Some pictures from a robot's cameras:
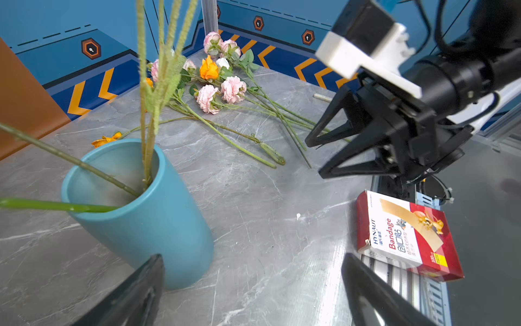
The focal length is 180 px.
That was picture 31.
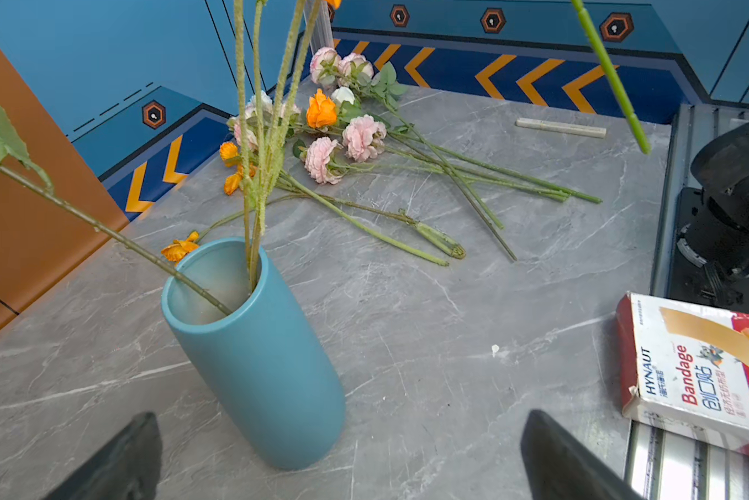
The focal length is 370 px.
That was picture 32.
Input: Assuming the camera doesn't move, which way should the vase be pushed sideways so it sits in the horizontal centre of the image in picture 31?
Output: Right
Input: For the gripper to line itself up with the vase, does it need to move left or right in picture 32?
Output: Left
